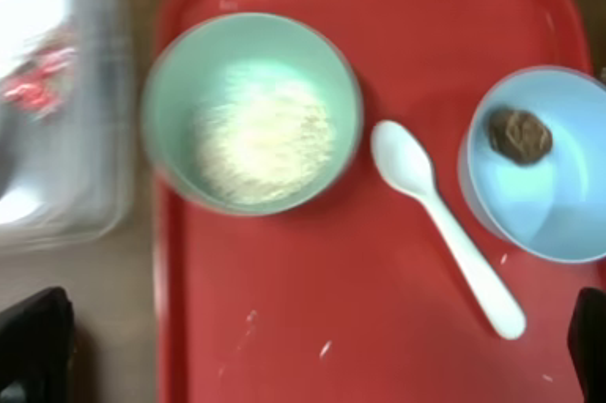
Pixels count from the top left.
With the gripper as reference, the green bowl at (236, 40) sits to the left.
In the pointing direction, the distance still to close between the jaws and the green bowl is 24 cm.
